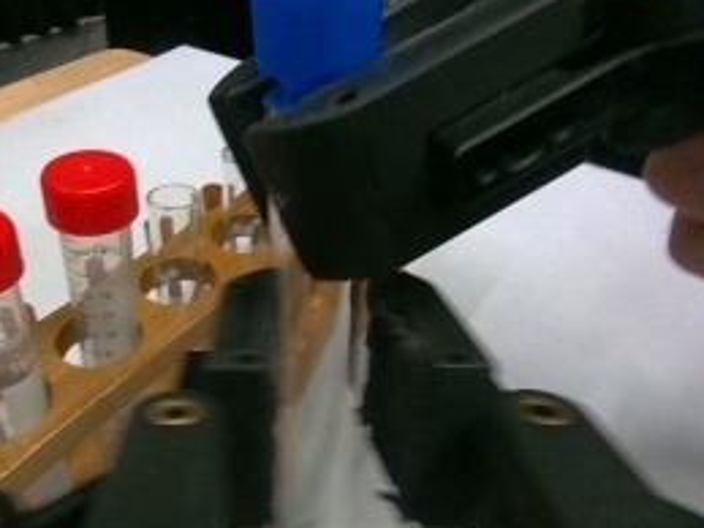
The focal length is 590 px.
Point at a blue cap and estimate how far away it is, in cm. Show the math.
Pixel: (319, 9)
Edges: (254, 40), (381, 40)
Size in the image = 381 − 254 = 127 px
Real size ≈ 1.6 cm
Depth = focal length × real size ÷ size in the image = 590 × 1.6 ÷ 127 = 7.4 cm
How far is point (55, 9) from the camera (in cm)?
228.0
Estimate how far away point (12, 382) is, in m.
0.131
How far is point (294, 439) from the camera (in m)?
0.089
